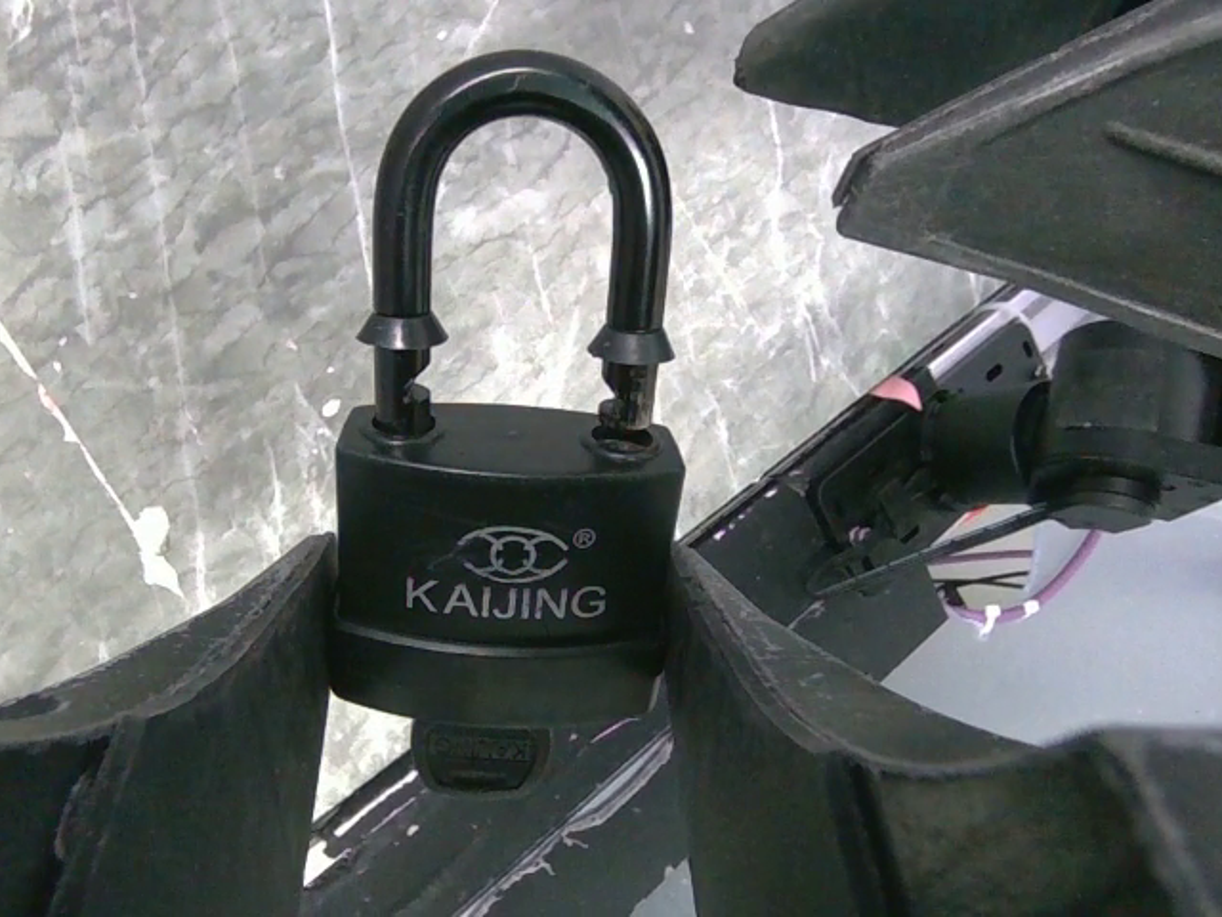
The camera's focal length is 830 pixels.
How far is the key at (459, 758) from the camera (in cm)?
13.4
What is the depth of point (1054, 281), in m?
0.124
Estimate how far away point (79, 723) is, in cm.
7.0
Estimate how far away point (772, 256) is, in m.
0.427
